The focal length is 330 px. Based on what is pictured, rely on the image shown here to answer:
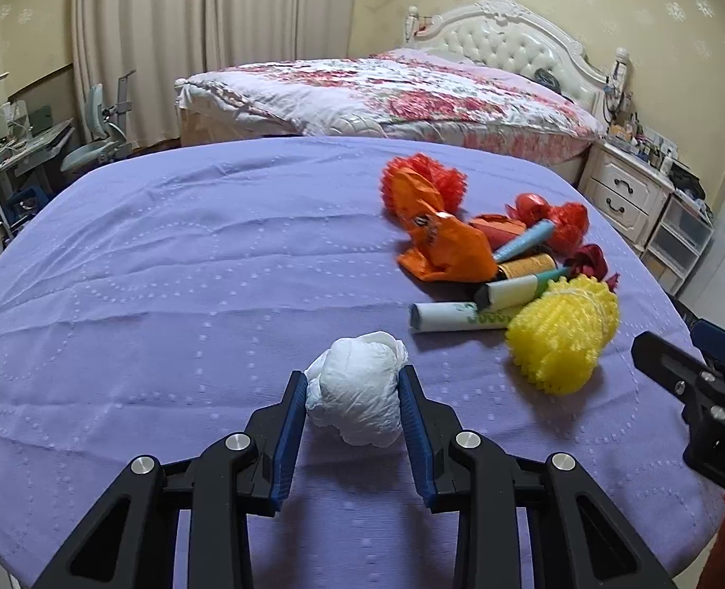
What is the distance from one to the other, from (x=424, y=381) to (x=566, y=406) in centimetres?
8.4

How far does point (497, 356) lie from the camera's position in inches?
6.57

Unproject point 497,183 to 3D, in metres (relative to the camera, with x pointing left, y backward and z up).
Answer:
(-0.158, -0.340, 0.130)

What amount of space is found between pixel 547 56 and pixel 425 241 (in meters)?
2.32

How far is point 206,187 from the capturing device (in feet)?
0.95

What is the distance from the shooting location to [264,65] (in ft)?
4.28

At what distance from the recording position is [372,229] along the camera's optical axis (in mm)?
247

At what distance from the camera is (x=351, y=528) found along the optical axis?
103 millimetres

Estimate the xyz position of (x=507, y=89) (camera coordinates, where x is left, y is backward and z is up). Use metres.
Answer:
(-0.769, -1.327, 1.075)

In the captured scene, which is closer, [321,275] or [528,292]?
[528,292]

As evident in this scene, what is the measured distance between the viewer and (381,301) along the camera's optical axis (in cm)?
19.1

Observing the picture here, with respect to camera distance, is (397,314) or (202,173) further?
(202,173)

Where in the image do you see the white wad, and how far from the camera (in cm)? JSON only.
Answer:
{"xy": [358, 394], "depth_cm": 10.3}

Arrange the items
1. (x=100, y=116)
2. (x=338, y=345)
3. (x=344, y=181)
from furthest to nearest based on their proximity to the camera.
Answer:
(x=100, y=116) → (x=344, y=181) → (x=338, y=345)

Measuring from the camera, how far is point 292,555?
93 millimetres

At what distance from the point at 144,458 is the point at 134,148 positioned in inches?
113.50

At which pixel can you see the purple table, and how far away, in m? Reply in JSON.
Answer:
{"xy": [162, 272], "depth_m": 0.197}

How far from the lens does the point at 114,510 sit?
0.136 feet

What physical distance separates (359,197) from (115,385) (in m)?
0.24
